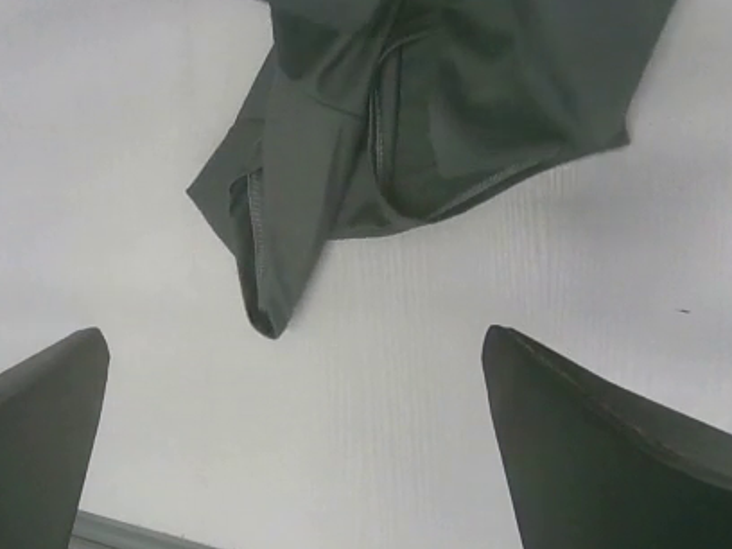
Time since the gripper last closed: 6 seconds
does the gripper's pointing line pass within 5 centimeters of the shirt seen at (440, 90)
True or false?
false
How far ahead of the fingertips is the shirt seen at (440, 90), measured along the gripper's pointing direction? (in centimetres) Round it. Digits only.
20
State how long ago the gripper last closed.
The gripper last closed 6 seconds ago.
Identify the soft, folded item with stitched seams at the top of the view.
It is a piece of dark grey-green fabric, probably a garment such as a shirt.
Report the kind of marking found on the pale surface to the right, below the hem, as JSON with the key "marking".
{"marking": "faint thin lines"}
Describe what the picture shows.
A crumpled dark grey-green piece of clothing lies on a white surface, with two dark gripper fingers reaching in from the lower left and lower right.
